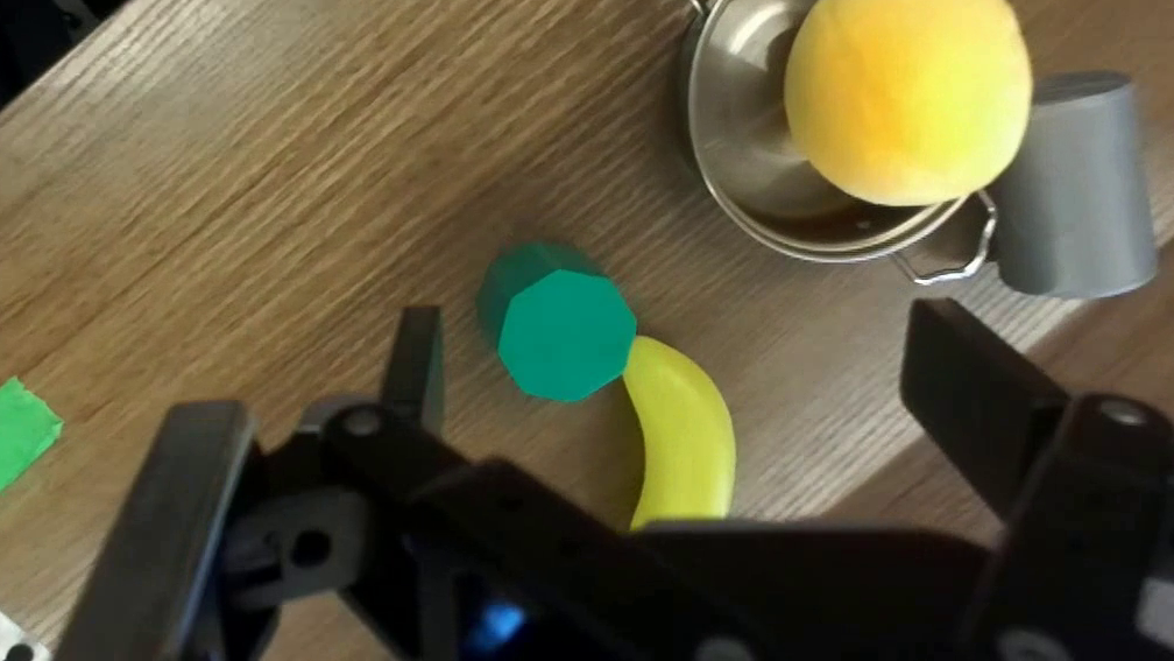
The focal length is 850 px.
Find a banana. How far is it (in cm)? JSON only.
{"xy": [688, 440], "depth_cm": 27.8}
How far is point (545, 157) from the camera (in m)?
0.28
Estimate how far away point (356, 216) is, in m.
0.28
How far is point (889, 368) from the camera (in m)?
0.32
